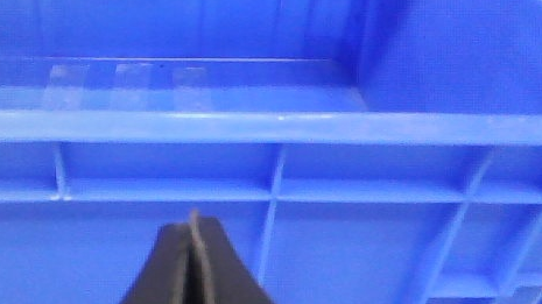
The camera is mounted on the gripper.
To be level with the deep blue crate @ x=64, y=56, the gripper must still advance 37 cm.
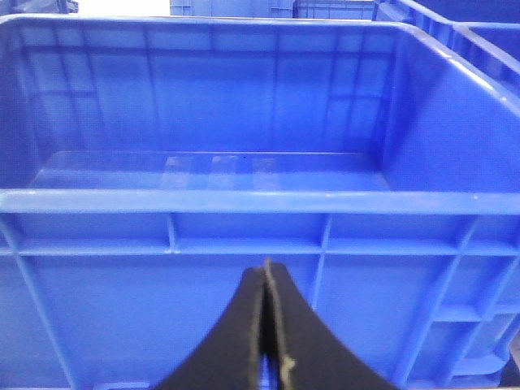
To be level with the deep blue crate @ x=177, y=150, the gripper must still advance 36 cm.
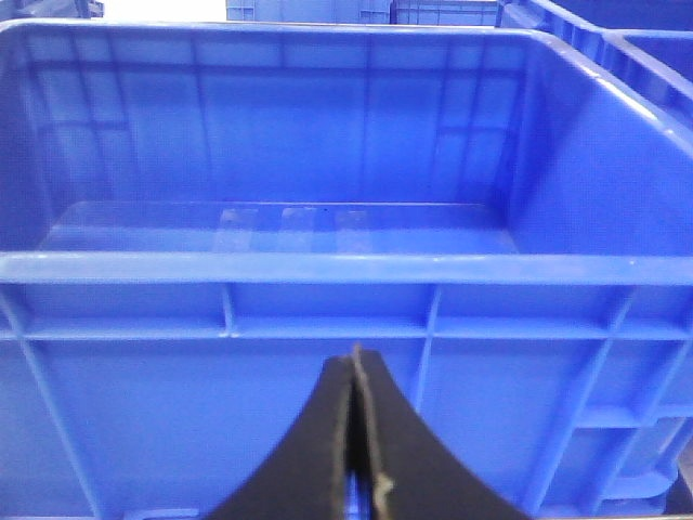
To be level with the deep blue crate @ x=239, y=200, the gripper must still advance 36 cm.
